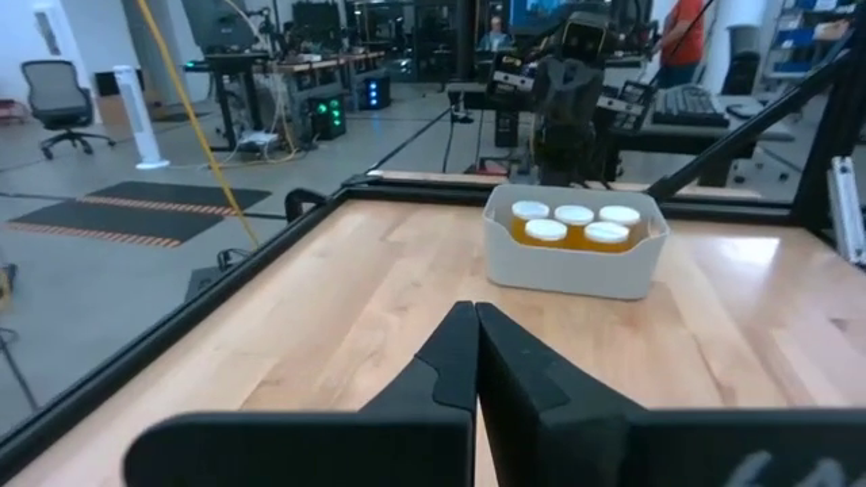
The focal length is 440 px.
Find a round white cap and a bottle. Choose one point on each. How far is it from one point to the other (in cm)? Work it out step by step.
Round white cap: pixel (548, 230), depth: about 47.8 cm
Bottle: pixel (573, 215), depth: about 51.7 cm
Gap across the image: about 4.3 cm
Depth gap = 51.7 - 47.8 = 3.9 cm
Distance = sqrt(gap across the image^2 + depth gap^2) = sqrt(4.3^2 + 3.9^2) = 5.8 cm
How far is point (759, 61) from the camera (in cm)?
214.7
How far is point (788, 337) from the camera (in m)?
0.413
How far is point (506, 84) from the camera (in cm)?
51.9
